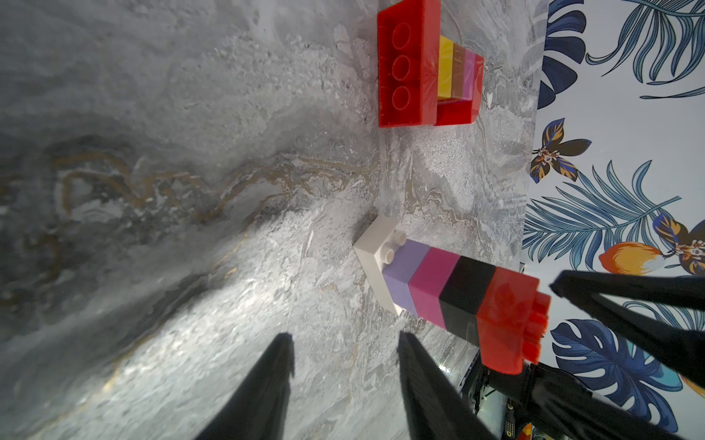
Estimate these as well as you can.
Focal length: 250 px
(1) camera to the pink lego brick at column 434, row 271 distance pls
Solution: about 148 millimeters
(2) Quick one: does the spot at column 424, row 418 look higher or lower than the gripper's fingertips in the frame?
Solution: lower
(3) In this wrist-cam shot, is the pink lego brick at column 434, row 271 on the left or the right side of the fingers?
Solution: right
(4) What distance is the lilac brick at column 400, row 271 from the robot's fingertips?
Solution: about 71 millimeters
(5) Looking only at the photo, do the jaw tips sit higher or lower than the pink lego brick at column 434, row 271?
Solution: lower
